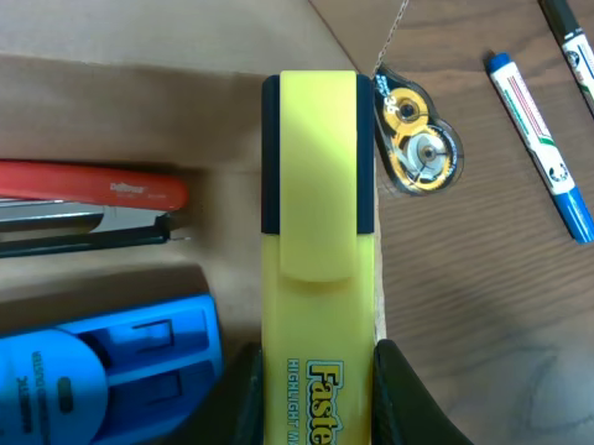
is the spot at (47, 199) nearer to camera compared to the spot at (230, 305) yes
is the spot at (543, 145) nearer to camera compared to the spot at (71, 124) no
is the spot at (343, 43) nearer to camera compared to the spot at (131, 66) no
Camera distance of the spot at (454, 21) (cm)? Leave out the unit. 26.3
